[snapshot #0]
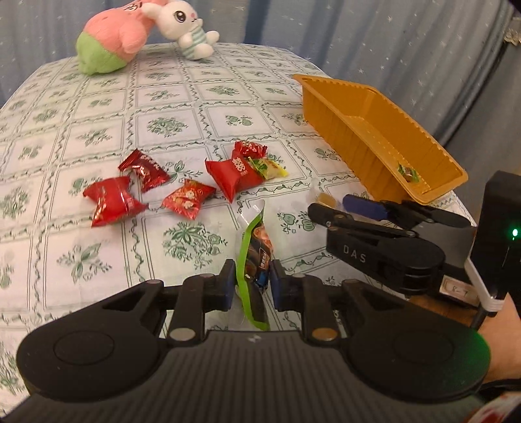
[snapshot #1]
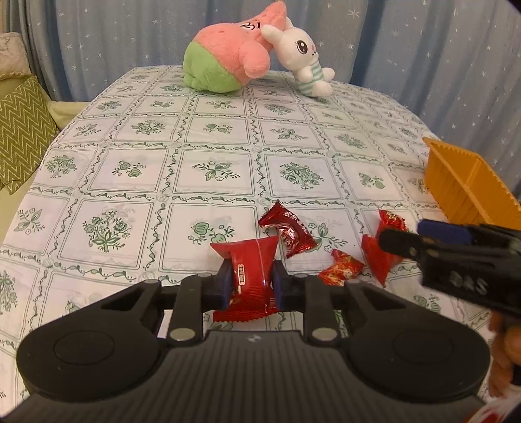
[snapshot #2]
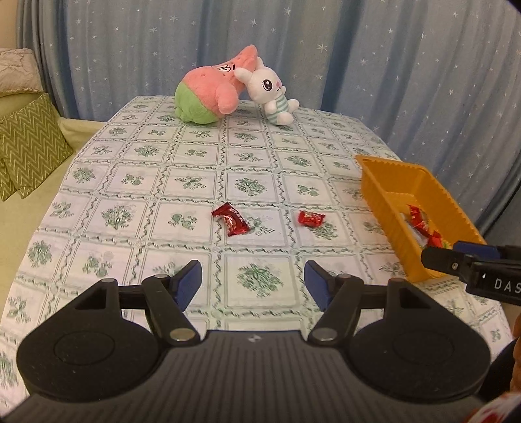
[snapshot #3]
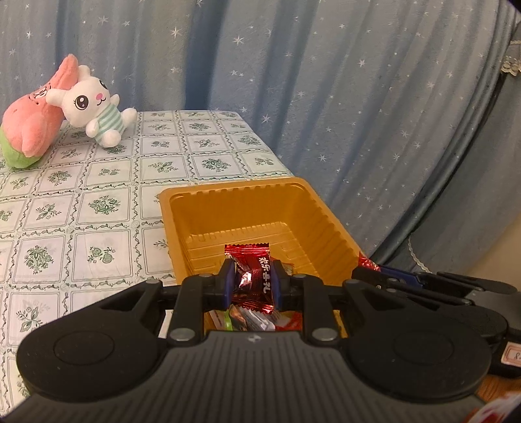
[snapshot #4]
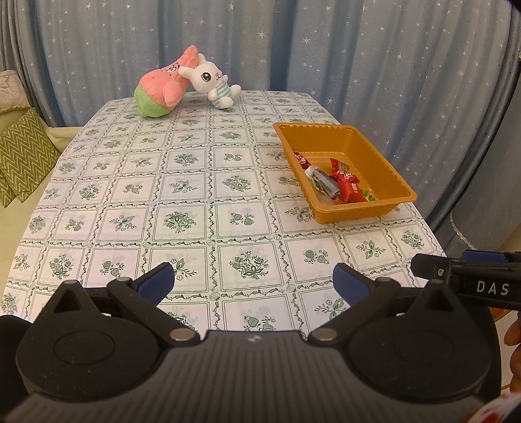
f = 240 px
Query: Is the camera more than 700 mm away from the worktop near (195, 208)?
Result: nope
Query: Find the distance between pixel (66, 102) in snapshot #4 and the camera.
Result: Pixel (66, 102) in snapshot #4 sits about 983 mm away.
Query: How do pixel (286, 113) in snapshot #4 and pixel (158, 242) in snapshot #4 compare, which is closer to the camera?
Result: Pretty sure it's pixel (158, 242) in snapshot #4.
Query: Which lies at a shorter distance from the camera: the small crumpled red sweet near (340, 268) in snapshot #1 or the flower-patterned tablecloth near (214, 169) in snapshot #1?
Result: The small crumpled red sweet sits closer.
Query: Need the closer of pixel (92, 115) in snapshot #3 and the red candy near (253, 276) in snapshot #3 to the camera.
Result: Looks like the red candy near (253, 276) in snapshot #3.
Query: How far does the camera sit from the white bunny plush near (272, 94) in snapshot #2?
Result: Approximately 549 mm.
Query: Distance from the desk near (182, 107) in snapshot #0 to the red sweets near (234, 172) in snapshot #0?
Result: Around 172 mm.
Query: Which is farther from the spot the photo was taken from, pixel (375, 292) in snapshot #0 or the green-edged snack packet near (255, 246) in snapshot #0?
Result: The green-edged snack packet near (255, 246) in snapshot #0, I'd say.
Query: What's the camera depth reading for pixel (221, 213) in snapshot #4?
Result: Its depth is about 399 mm.
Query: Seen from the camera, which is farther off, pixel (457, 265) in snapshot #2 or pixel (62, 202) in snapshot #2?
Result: Pixel (62, 202) in snapshot #2 lies farther out.
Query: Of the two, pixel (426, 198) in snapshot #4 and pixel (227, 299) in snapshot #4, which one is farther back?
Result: Farther: pixel (426, 198) in snapshot #4
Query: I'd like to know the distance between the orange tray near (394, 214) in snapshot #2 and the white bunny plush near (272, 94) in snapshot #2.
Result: Close to 404 mm.
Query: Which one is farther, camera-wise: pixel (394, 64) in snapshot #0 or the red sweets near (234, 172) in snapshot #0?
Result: Pixel (394, 64) in snapshot #0 is the more distant one.
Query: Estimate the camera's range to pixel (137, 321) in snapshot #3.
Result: 62 mm.
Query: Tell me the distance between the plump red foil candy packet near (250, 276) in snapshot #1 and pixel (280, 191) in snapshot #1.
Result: Just about 138 mm.
